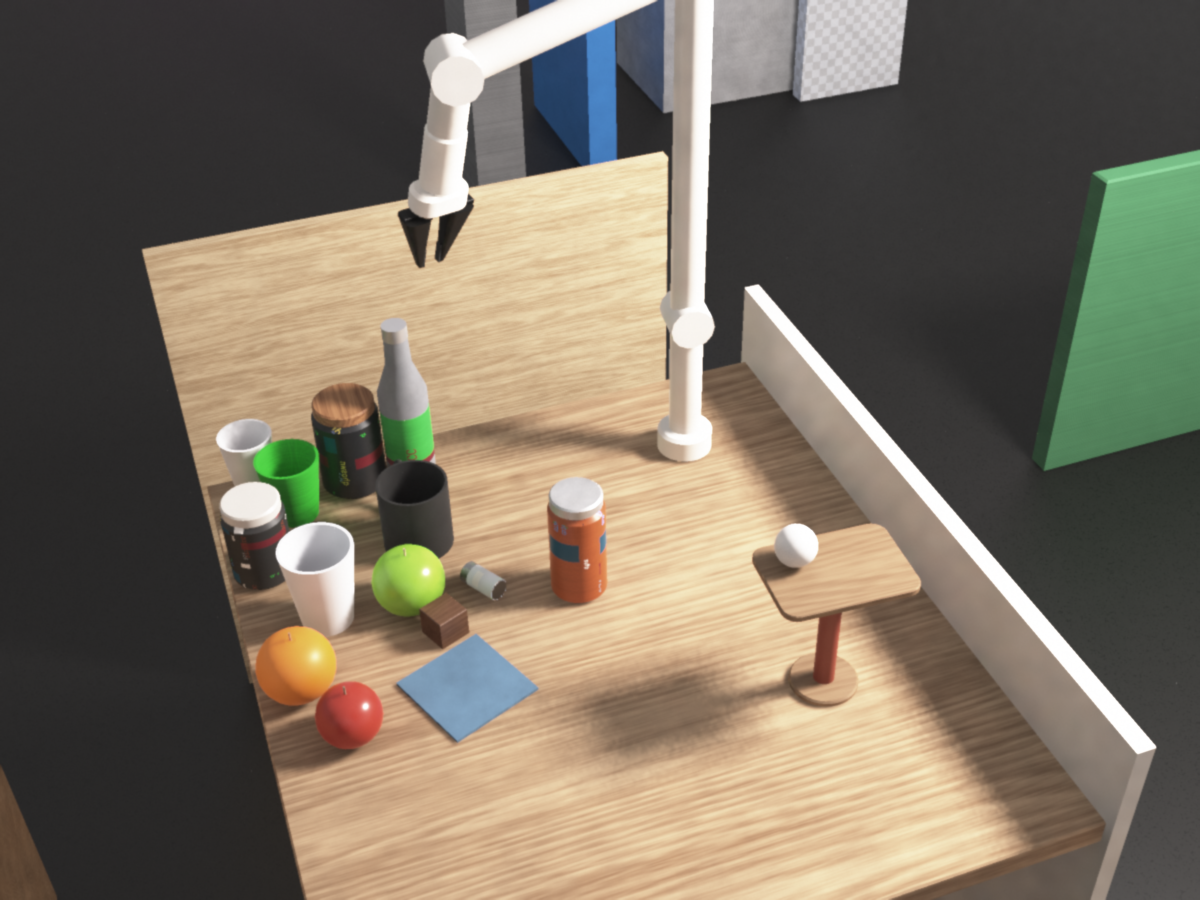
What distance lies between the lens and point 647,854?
4.494 feet

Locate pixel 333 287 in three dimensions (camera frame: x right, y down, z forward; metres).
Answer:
(-0.387, -0.236, 2.097)

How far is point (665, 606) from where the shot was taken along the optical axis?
1.630 metres

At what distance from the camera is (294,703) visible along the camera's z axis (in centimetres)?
149.7

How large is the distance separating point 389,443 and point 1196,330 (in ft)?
5.834

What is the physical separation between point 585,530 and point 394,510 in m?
0.234

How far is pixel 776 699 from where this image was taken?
151.8cm

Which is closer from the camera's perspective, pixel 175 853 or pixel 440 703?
pixel 440 703

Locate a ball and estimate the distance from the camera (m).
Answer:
(795, 545), 1.409 m

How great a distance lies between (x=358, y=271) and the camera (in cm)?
209.6

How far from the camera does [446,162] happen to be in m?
1.484

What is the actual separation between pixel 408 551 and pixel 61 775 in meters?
1.080

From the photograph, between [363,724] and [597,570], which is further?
[597,570]

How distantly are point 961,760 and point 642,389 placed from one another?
2.331 feet

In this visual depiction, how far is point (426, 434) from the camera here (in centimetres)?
175.4

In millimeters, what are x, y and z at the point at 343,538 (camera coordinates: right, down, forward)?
(-282, 97, 1587)

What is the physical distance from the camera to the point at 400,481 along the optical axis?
1711 millimetres

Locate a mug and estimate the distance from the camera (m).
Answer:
[417, 518], 1.649 m

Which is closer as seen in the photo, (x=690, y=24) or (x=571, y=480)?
(x=690, y=24)
